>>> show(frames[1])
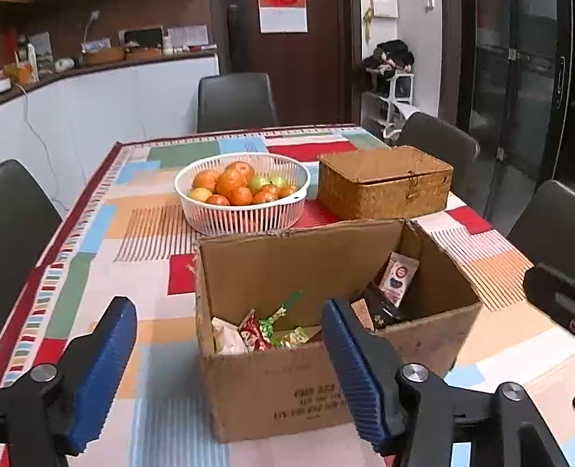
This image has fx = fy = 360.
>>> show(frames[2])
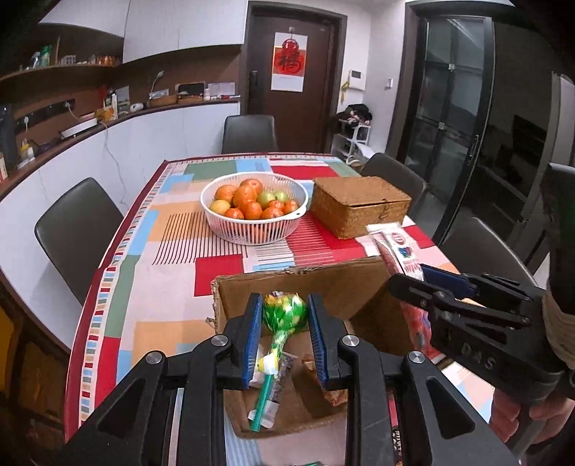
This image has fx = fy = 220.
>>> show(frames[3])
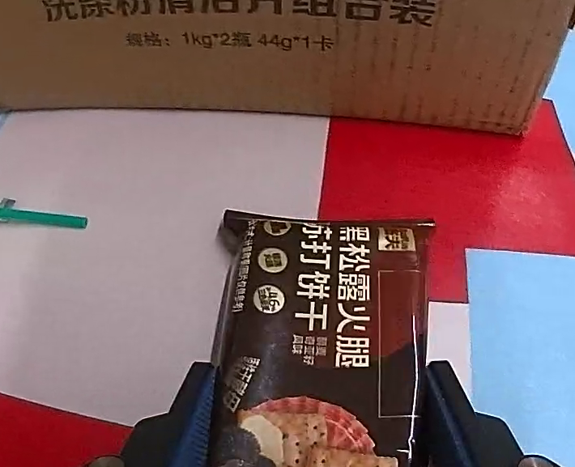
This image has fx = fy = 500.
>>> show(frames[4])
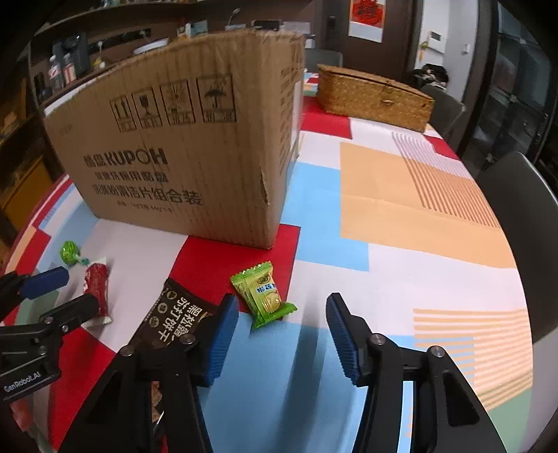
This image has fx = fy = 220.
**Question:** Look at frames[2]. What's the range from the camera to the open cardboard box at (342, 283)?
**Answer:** 24.5 centimetres

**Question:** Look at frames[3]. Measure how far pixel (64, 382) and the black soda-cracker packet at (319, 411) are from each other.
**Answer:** 7.3 centimetres

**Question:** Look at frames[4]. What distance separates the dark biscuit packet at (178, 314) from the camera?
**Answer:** 12.0 centimetres

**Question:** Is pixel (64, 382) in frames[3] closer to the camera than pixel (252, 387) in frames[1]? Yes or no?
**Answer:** yes

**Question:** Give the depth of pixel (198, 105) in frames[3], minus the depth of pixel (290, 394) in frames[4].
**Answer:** 7.7 centimetres

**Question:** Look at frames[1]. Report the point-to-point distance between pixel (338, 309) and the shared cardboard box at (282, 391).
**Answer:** 16.9 centimetres

